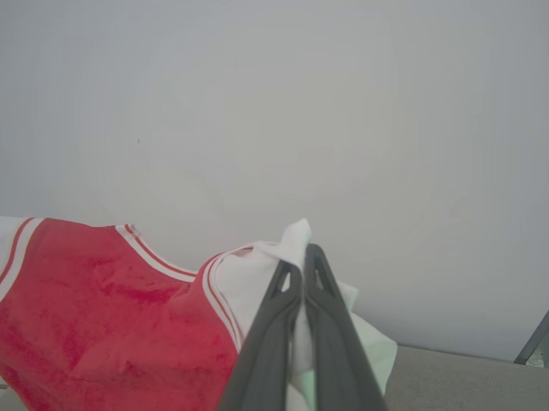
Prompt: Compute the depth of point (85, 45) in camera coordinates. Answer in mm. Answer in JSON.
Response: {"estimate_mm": 472}

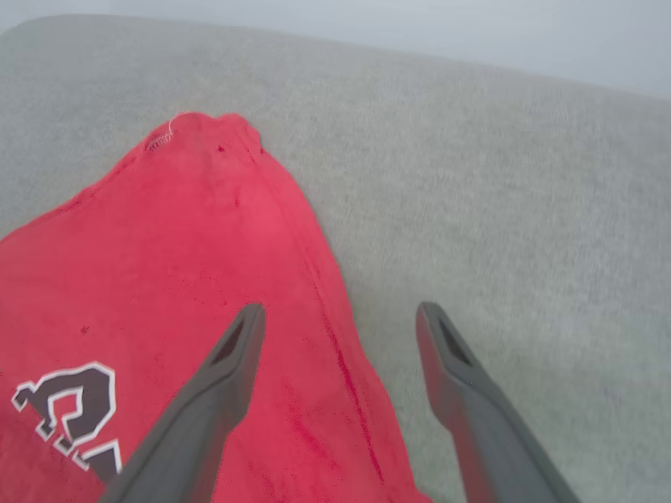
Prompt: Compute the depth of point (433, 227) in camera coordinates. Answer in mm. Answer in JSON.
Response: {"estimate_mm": 233}

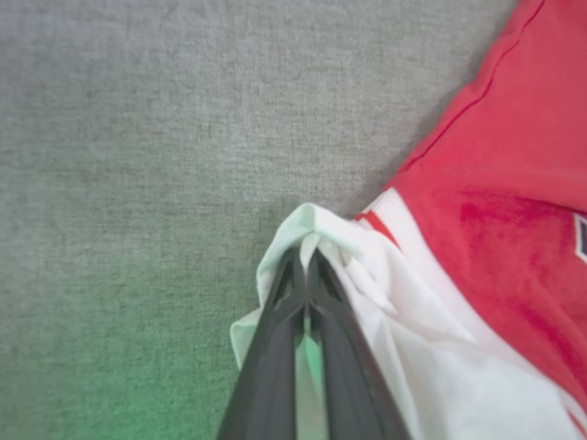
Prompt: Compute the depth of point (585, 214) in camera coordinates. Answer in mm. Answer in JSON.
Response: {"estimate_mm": 128}

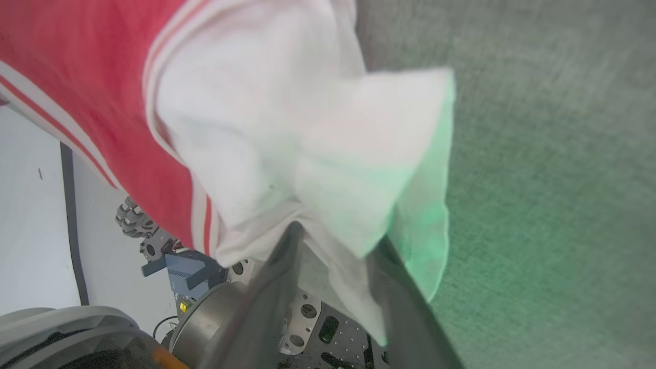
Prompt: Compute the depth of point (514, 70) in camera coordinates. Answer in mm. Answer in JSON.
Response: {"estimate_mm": 60}

